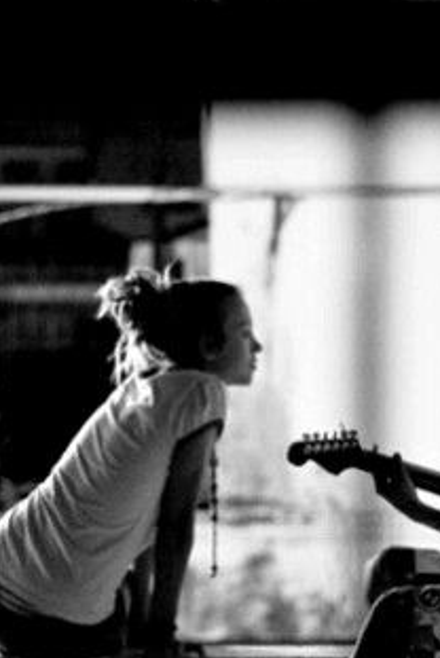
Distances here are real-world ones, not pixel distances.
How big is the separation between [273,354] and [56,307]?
1.29m

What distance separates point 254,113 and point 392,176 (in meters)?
0.72

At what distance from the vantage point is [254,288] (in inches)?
317

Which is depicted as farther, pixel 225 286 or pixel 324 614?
pixel 324 614

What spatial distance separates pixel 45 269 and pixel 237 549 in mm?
1826

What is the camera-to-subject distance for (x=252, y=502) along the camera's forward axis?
794cm

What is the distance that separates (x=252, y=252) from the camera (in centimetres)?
801

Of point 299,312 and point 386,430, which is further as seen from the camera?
point 299,312

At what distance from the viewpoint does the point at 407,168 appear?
6.20 metres

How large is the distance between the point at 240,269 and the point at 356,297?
4623mm

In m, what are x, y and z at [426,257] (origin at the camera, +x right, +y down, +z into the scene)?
(0.89, -0.31, 7.08)

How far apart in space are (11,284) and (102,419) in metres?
4.98

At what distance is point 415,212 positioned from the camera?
23.1ft

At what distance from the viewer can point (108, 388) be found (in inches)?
350

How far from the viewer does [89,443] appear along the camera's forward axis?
12.6ft

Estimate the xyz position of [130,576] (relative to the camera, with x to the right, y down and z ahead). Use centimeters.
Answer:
(-23, 63, 412)

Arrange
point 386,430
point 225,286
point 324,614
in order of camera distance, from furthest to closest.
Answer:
point 324,614
point 225,286
point 386,430

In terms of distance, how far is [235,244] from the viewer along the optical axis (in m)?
8.01

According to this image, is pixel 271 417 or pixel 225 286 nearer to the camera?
pixel 225 286

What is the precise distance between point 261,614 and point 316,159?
225cm

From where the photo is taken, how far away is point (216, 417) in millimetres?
3756

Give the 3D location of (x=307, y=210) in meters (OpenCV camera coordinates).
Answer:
(0.42, -0.57, 7.95)

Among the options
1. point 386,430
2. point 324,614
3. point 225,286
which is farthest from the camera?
point 324,614
